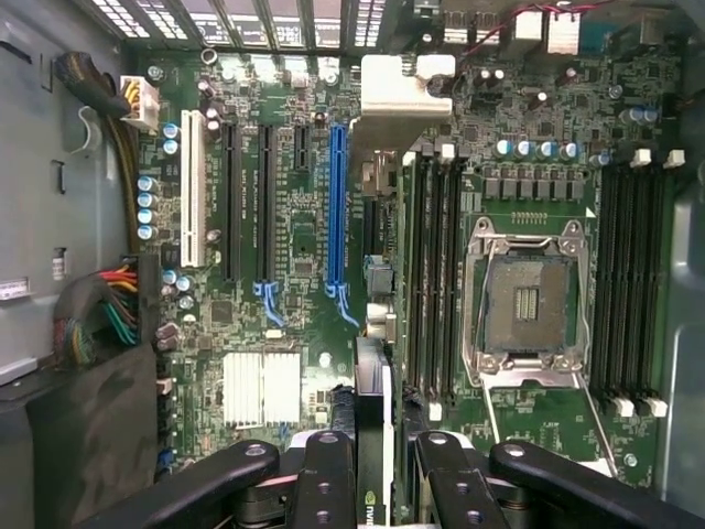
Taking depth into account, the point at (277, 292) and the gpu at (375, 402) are 137 mm apart.
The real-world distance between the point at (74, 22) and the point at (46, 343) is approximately 146 mm.
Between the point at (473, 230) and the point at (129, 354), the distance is 197 mm.
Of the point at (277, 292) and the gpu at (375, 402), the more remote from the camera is the point at (277, 292).
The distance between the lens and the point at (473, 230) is 259 mm.
